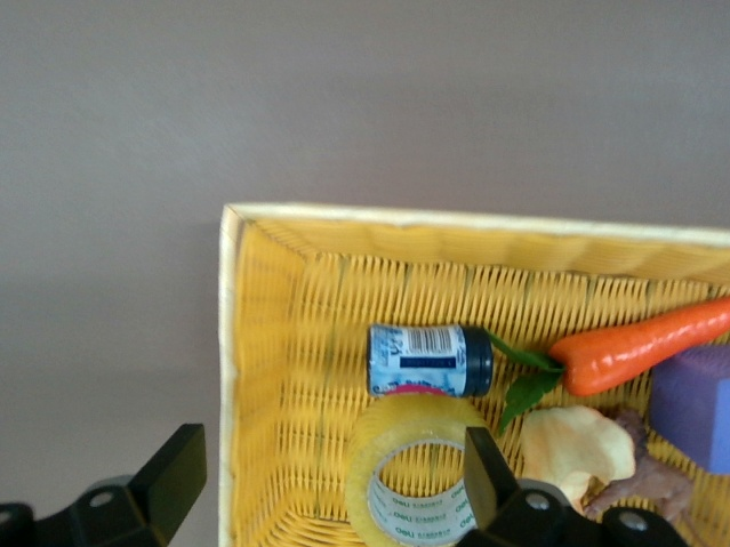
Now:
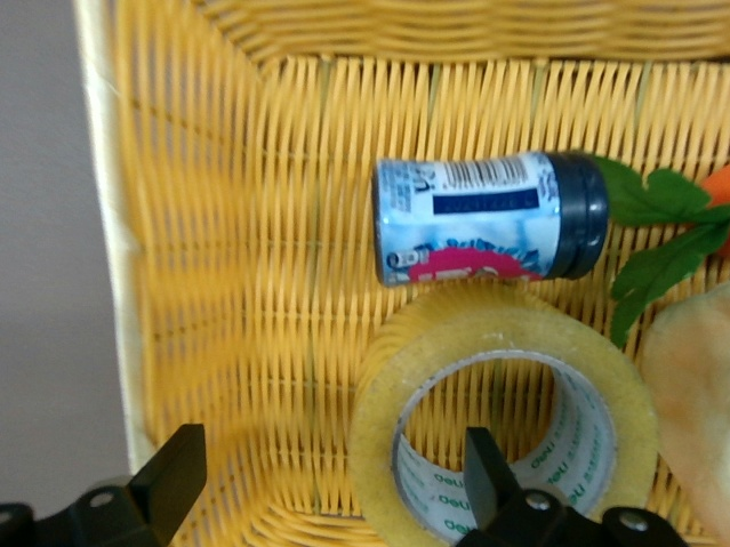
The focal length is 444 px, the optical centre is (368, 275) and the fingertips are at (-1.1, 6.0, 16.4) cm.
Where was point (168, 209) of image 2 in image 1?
[252, 348]
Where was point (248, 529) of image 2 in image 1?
[274, 526]
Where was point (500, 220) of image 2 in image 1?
[435, 372]
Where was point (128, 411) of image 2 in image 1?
[222, 459]
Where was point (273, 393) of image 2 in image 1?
[296, 442]
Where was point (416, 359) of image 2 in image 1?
[385, 441]
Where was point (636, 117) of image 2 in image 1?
[524, 298]
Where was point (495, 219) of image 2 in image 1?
[432, 372]
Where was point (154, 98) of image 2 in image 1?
[252, 293]
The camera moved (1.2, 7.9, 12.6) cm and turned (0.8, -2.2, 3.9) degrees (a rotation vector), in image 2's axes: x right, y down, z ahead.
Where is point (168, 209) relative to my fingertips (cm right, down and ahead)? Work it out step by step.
In image 1: (252, 348)
Lens distortion: small
Corrected for the turn = (252, 348) rotated by (-0.8, 2.2, -3.9) degrees = (275, 361)
Shift in y = 361 - 209 = 152 px
Pixels from centre = 361 - 275 = 86 px
Depth = (focal length * move down - pixels from centre * move ahead) / shift = (444 * 7.9 - 86 * 12.6) / 152 = (3507.6 - 1083.6) / 152 = 2424 / 152 = 15.9 cm
Right of the camera = (x - centre x) * depth / focal length = (168 - 368) * 15.9 / 444 = -7.2 cm
Down from the camera = (y - centre y) * depth / focal length = (209 - 275) * 15.9 / 444 = -2.4 cm
Offset = (right, down, depth) - fingertips = (-7.2, -2.4, 15.9) - (-1.1, 6.0, 16.4) = (-6.1, -8.4, -0.5) cm
If I closed now, would that point be between the fingertips? no
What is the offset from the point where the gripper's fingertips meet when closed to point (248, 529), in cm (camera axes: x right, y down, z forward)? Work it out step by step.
In image 1: (274, 526)
Lens distortion: small
Corrected for the turn = (274, 526) rotated by (-0.8, 2.2, -3.9) degrees = (308, 538)
Shift in x = 308 - 248 = 60 px
Pixels from centre = 308 - 368 = -60 px
Depth = (focal length * move right - pixels from centre * move ahead) / shift = (444 * 1.2 - (-60) * 12.6) / 60 = (532.8 - (-756)) / 60 = 1288.8 / 60 = 21.5 cm
Right of the camera = (x - centre x) * depth / focal length = (248 - 368) * 21.5 / 444 = -5.8 cm
Down from the camera = (y - centre y) * depth / focal length = (529 - 275) * 21.5 / 444 = 12.3 cm
Offset = (right, down, depth) - fingertips = (-5.8, 12.3, 21.5) - (-1.1, 6.0, 16.4) = (-4.7, 6.3, 5.1) cm
If I closed now, would that point be between the fingertips? no
